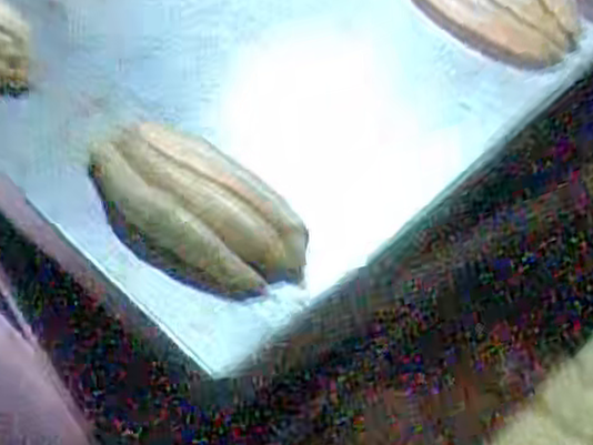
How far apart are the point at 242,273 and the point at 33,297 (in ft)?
0.398

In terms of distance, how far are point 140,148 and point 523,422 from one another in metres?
0.284

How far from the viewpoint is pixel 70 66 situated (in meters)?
0.556

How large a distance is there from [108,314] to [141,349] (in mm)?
28

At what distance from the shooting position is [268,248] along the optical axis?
467 mm

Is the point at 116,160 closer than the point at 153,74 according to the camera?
Yes

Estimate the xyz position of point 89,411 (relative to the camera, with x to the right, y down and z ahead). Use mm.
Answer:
(-120, 110, 482)

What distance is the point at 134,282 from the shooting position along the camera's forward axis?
1.482 feet

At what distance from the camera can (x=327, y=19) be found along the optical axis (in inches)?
24.12

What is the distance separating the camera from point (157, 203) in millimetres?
465

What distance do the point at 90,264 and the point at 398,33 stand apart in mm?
310

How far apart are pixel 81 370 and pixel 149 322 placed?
0.056 m

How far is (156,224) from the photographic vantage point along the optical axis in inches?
18.21

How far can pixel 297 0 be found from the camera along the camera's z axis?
1.966ft

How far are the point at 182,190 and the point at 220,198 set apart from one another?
0.071 feet

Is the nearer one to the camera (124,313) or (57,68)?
(124,313)

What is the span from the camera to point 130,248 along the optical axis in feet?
1.510

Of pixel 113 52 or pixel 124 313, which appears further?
pixel 113 52

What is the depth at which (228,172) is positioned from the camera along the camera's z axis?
1.546 ft

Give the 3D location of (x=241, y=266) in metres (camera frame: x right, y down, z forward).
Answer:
(-0.031, 0.025, 0.466)

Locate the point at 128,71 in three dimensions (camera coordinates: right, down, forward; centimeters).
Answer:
(-11.8, -10.6, 57.9)
